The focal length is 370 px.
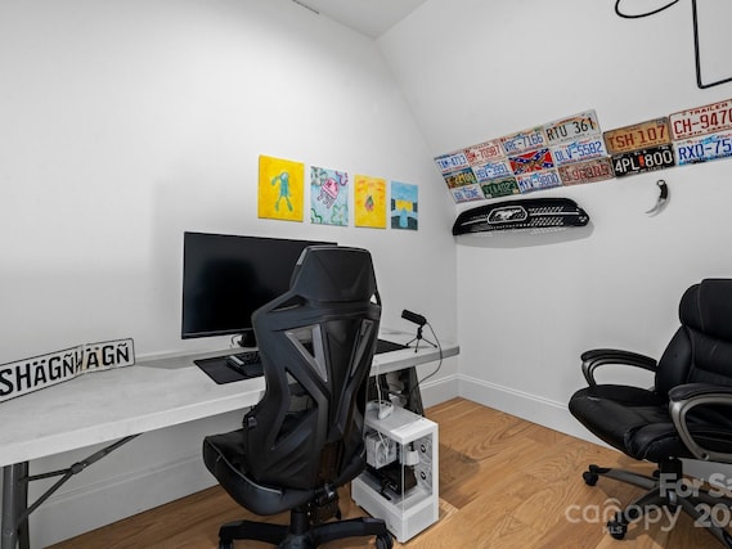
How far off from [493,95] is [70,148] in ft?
7.99

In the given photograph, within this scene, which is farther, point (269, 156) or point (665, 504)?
point (269, 156)

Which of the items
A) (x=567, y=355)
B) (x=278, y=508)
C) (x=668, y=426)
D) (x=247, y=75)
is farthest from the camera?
(x=567, y=355)

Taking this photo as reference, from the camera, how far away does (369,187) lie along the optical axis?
2.69 metres

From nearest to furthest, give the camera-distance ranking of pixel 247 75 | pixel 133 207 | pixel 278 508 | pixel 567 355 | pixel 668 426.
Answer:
pixel 278 508, pixel 668 426, pixel 133 207, pixel 247 75, pixel 567 355

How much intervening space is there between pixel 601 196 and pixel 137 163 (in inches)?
107

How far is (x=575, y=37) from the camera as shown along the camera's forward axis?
2.02m

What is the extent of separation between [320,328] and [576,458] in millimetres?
2005

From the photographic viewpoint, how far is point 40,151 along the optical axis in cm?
163

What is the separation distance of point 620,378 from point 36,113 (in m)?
3.37

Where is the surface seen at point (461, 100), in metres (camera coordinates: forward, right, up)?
(2.68, 0.71, 1.28)

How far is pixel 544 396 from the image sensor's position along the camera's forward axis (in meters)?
2.67

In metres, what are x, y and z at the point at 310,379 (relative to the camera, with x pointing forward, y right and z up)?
(1.20, -0.18, -0.34)

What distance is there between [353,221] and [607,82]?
1.73m

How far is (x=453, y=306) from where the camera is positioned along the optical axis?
10.7 feet

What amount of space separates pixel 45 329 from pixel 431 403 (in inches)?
99.8

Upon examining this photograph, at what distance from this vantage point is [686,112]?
1.89 meters

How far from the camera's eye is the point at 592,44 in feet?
6.53

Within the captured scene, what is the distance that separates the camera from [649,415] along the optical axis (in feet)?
5.32

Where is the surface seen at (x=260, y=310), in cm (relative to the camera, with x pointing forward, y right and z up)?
(117, -33, -11)

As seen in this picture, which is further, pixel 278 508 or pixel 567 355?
pixel 567 355

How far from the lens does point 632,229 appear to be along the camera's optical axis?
222 cm

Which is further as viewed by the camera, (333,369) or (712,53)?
(712,53)
